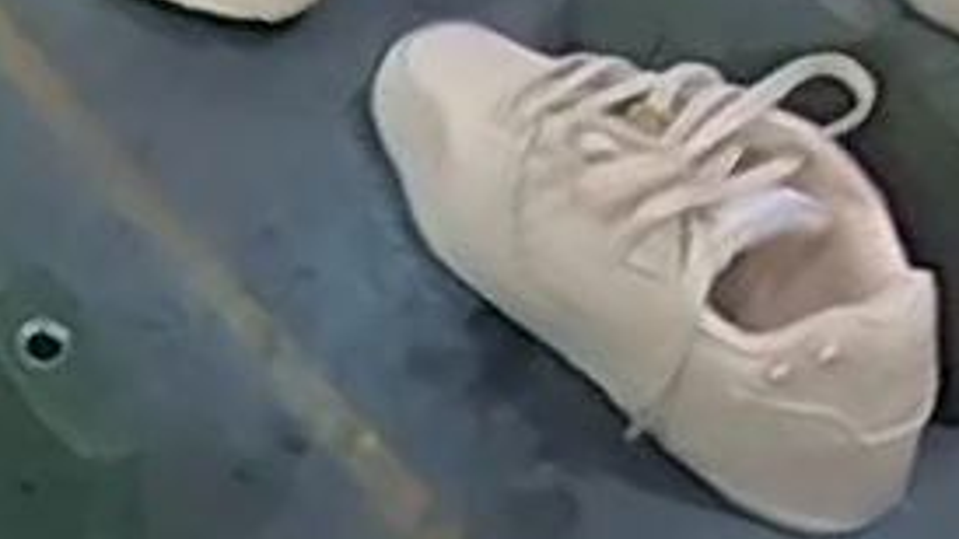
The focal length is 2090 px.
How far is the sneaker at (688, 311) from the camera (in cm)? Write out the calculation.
Opposite edges: (397, 41), (898, 502)
Actual span across the view ~ 24.0 cm
Apparent span = sqrt((898 - 397)**2 + (502 - 41)**2) = 681 px
Depth = focal length * actual span / apparent span = 2090 * 24.0 / 681 = 73.7 cm
